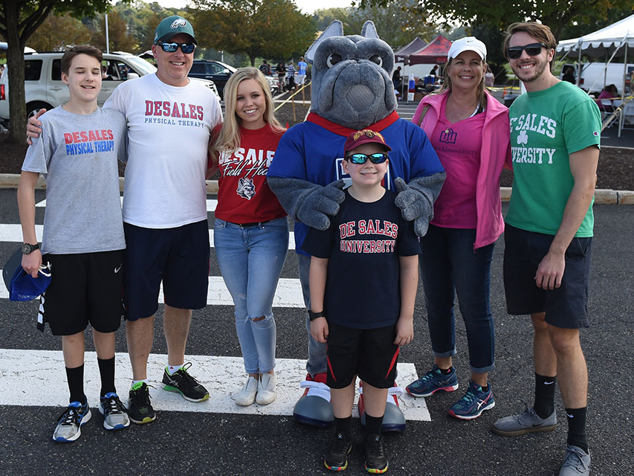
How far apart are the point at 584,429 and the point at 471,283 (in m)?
0.89

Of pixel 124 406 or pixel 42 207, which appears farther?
pixel 42 207

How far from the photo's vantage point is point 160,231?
10.8 feet

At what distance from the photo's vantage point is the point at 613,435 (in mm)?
3293

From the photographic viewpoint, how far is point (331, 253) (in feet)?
9.58

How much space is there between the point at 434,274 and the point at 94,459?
2.04m

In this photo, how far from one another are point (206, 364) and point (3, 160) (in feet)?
26.6

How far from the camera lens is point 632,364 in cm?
409

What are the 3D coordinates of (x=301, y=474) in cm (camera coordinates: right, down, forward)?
(-7, 111, 297)

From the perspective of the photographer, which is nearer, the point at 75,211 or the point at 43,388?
the point at 75,211

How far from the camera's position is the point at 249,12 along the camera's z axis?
4549 cm

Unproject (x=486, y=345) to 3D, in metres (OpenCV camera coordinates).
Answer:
(0.94, 0.59, 3.48)

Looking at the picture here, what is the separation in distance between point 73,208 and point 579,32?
127 feet

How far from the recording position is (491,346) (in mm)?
3505

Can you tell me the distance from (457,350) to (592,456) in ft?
4.35

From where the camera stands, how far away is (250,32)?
4515cm

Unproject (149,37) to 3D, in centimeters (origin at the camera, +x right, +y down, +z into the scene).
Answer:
(-1654, -1972, 6173)

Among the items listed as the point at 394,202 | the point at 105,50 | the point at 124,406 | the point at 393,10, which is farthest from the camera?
the point at 393,10

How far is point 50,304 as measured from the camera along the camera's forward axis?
10.3 ft

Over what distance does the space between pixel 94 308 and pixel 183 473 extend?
945mm

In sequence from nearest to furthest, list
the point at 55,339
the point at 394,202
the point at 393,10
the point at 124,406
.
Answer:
1. the point at 394,202
2. the point at 124,406
3. the point at 55,339
4. the point at 393,10

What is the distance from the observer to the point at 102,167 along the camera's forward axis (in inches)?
124
